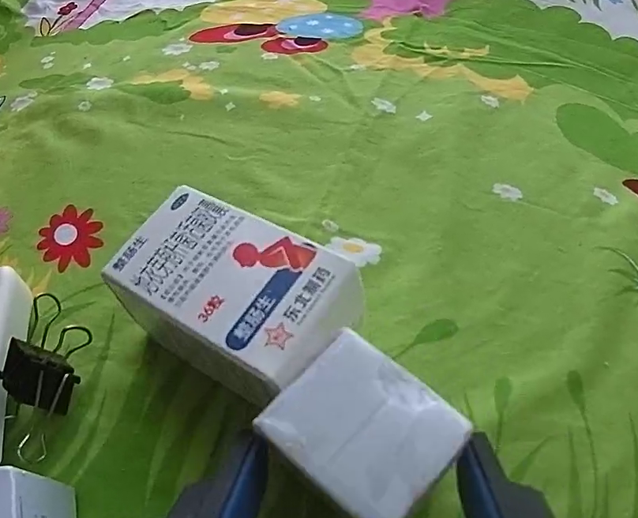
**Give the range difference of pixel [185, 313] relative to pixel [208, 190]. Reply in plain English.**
That's about -83 mm.

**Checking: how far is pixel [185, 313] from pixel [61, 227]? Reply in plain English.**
approx 119 mm

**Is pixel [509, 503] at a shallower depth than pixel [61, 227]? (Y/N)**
Y.

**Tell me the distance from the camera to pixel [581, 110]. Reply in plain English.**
Estimated at 237 mm.

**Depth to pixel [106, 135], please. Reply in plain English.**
240 mm.

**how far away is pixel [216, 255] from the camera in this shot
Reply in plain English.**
About 136 mm from the camera.

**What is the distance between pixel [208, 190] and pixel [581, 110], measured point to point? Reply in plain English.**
It comes to 204 mm.

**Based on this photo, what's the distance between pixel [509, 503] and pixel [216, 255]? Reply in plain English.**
They're about 98 mm apart.

